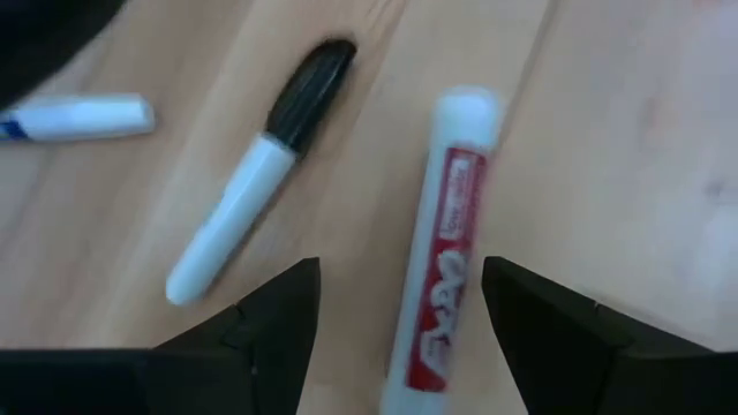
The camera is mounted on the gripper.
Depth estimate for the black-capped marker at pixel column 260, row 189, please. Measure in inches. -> 3.9 in
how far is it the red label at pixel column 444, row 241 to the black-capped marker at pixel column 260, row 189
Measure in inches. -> 2.0 in
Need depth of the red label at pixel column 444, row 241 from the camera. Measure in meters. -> 0.094 m
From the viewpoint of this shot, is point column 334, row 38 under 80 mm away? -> no
